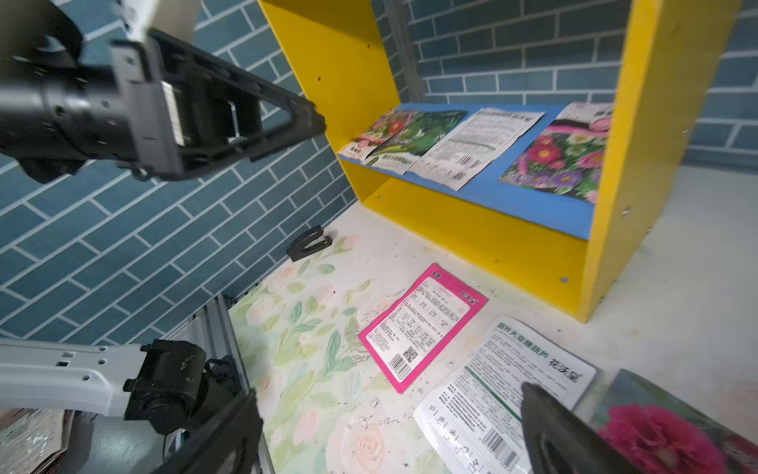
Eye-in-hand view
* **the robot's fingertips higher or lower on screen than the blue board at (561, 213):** lower
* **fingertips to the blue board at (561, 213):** 258 mm
